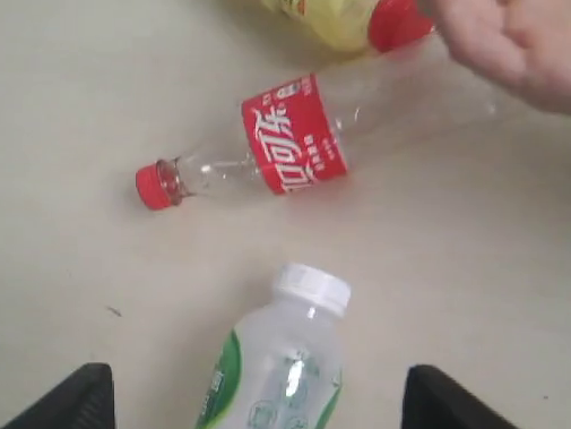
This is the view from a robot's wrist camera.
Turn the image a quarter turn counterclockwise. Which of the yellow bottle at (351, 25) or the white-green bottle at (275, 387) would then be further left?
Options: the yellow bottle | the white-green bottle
the yellow bottle
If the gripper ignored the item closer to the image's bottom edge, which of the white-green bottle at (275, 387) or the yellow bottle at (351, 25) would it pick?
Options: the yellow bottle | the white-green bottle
the yellow bottle
